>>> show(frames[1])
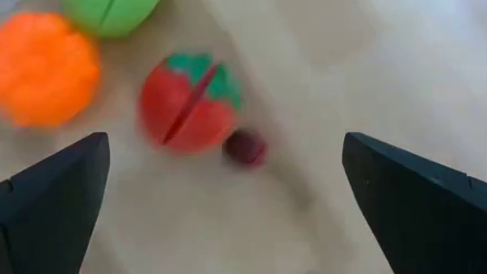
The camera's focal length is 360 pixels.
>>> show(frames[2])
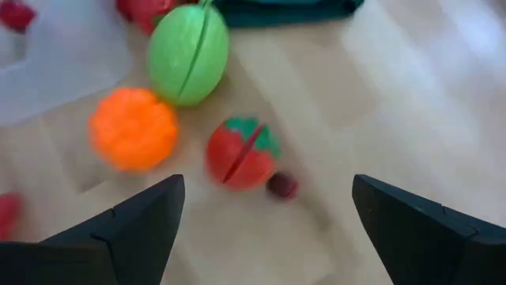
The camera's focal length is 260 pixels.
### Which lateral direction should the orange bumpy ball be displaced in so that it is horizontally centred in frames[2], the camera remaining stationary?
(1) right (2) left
1

